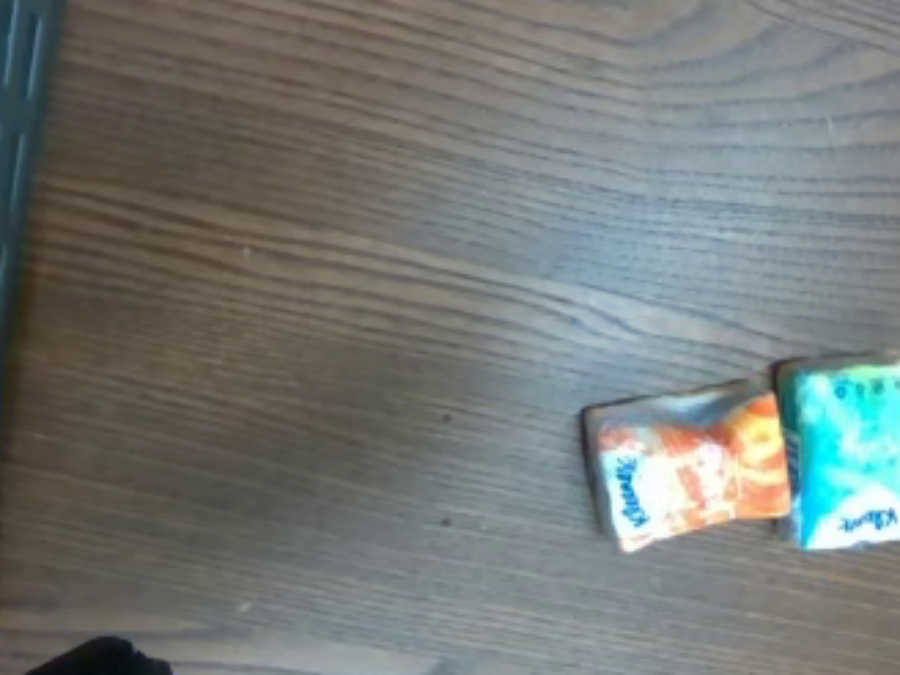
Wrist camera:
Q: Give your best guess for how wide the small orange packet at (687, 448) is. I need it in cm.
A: Around 7.5cm, I'd say.
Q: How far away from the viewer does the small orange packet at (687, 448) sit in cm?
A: 34.1cm or so.
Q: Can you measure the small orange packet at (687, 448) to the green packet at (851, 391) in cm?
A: Roughly 7.0cm.
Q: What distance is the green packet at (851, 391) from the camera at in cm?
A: It's roughly 34.9cm from the lens.
